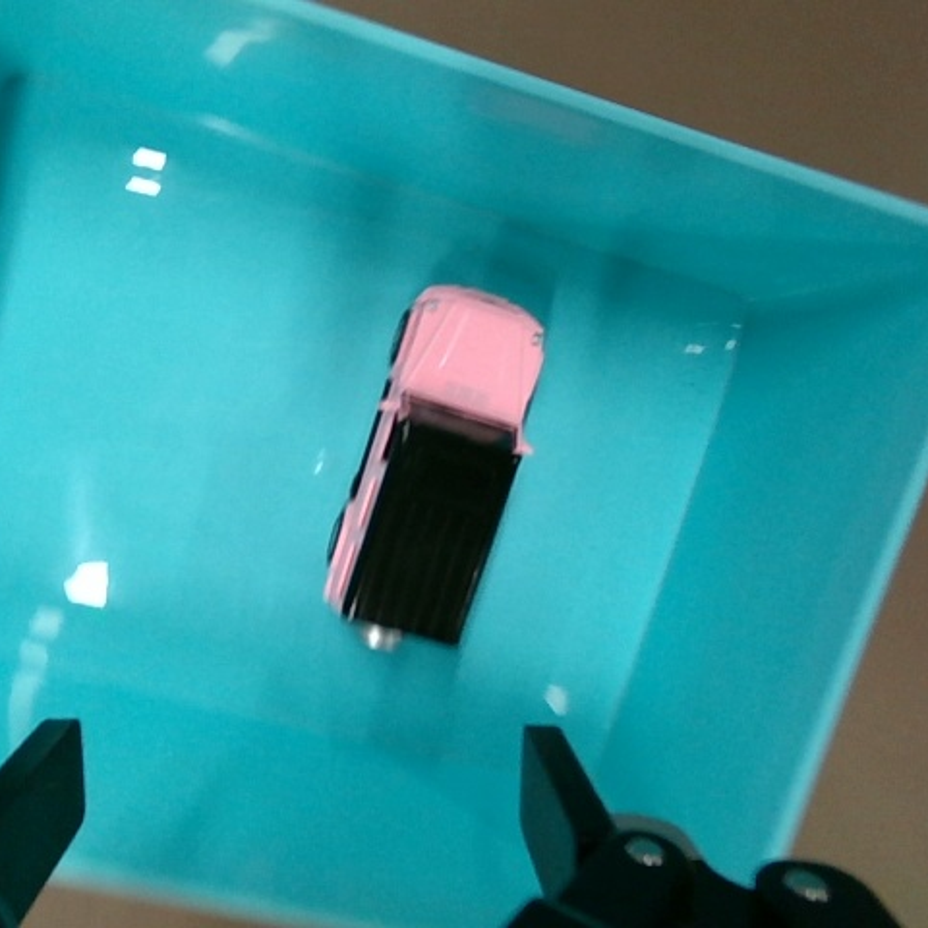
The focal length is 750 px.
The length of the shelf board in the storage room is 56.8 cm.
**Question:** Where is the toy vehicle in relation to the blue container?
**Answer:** The toy vehicle is inside the blue container, on its bottom.

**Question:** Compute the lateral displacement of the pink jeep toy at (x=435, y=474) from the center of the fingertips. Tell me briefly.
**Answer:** Maybe 37 millimeters to the right.

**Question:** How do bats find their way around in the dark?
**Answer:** Many bats use echolocation, making high-pitched sounds and listening for the echoes.

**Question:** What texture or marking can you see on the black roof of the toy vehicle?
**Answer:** The black roof has faint lengthwise ridges running along it.

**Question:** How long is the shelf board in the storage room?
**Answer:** 56.8 cm

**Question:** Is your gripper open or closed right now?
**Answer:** Open

